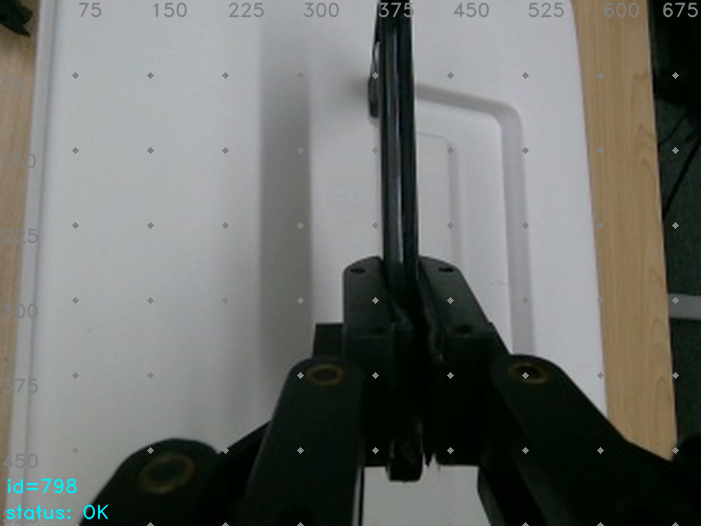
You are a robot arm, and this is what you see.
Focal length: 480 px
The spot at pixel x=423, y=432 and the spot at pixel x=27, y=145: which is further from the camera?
The spot at pixel x=27, y=145
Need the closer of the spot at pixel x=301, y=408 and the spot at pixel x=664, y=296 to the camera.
The spot at pixel x=301, y=408
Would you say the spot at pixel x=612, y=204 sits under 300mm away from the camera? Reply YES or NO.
NO
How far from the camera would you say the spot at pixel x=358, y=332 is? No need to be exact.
80mm
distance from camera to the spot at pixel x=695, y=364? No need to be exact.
1235mm
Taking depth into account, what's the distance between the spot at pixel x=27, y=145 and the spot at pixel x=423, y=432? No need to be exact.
247mm
